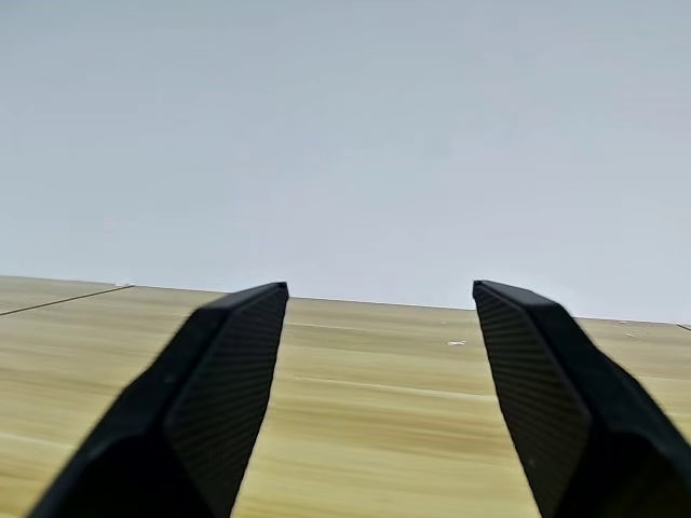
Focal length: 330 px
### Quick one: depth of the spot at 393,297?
0.647 m

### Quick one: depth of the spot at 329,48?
0.547 m

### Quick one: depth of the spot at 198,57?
0.579 m

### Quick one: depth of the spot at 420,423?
0.300 m

